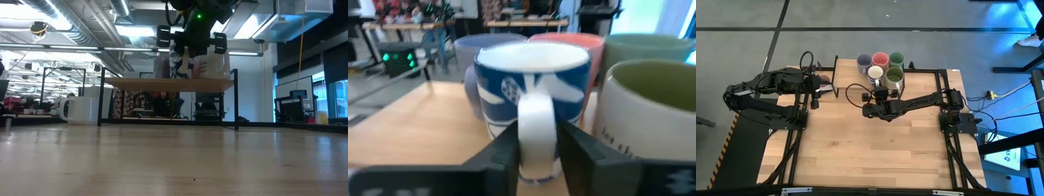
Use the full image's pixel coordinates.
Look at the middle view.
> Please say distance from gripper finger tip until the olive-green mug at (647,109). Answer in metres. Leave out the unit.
0.061
